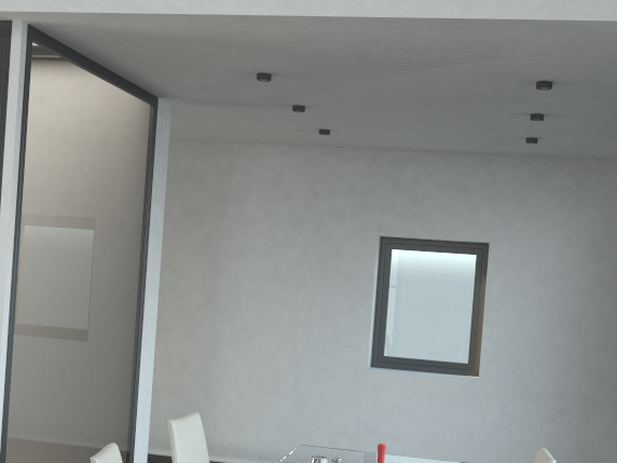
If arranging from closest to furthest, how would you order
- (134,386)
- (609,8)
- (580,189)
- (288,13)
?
(609,8) < (288,13) < (134,386) < (580,189)

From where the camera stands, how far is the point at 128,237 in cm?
587

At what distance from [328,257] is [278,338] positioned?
0.80 meters

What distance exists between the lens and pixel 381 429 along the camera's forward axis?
7.76 m

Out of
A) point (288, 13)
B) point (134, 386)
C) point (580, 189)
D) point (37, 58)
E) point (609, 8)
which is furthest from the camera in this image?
point (580, 189)

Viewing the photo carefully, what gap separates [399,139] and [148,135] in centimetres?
208

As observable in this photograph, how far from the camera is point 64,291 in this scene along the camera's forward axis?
16.5ft

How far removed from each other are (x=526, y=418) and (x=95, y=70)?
4.37 m

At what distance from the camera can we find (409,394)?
7731 millimetres

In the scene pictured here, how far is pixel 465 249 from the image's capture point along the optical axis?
7.92m

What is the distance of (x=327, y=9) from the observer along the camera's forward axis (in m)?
4.03

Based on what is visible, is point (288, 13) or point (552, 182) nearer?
point (288, 13)

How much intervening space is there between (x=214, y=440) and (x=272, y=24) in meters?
4.69

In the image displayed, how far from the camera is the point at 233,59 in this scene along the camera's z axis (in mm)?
4971

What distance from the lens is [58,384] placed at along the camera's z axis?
5.01m

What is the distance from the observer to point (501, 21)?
154 inches

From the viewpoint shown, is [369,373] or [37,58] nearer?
[37,58]

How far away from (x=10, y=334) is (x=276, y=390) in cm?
376

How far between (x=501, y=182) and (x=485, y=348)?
1323 millimetres

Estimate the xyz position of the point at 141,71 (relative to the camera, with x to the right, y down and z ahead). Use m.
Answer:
(-0.94, -0.89, 5.44)

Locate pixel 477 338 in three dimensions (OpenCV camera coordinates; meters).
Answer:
(1.39, 0.88, 7.85)

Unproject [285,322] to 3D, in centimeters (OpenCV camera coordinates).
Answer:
(-19, 76, 797)
